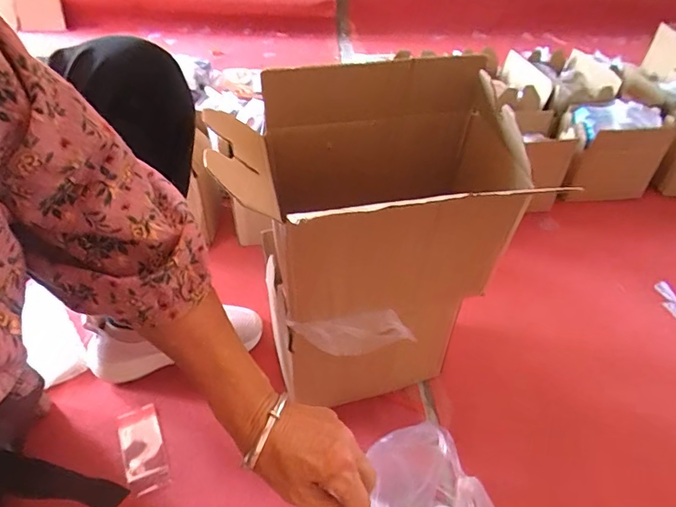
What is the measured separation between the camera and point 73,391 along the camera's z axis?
650 millimetres

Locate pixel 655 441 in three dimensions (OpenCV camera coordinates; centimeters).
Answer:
(45.4, 26.9, 64.5)

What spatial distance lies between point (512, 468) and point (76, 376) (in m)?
0.637

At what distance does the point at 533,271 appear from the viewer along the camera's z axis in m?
0.896

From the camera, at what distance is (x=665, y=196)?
1154 millimetres

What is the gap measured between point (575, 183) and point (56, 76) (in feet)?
3.607

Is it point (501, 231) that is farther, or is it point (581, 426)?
point (581, 426)

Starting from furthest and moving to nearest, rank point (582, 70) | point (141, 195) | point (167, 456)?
point (582, 70)
point (167, 456)
point (141, 195)

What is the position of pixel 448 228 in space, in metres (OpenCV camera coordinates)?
(0.109, -0.025, 0.445)

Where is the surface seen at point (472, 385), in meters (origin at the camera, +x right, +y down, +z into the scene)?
(0.204, 0.201, 0.686)

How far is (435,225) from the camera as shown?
446 millimetres

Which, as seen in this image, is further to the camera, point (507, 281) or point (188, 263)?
point (507, 281)

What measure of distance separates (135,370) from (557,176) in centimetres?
96.4

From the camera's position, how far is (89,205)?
269 millimetres

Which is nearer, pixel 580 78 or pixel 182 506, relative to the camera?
pixel 182 506

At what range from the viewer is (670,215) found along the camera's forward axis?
42.81 inches

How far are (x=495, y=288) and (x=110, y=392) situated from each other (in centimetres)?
67.2

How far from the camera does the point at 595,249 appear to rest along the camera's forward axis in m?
0.967

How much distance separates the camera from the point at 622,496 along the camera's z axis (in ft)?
1.906

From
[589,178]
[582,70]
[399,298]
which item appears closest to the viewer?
[399,298]

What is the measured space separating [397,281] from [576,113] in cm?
81.9

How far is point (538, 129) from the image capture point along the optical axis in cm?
104.2

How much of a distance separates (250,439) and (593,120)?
1054 millimetres
